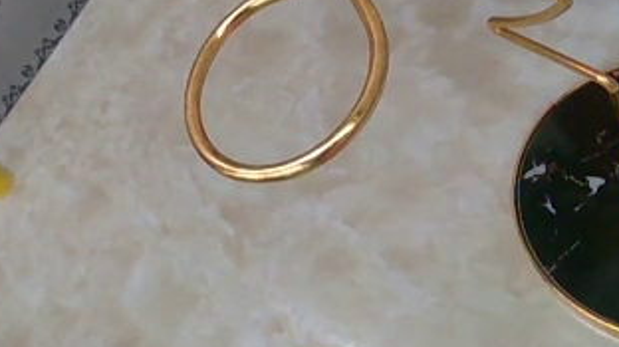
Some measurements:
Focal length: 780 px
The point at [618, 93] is 22 mm above the table.
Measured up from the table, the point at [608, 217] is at 20 mm.
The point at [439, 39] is 0 mm above the table.
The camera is 432 mm above the table.
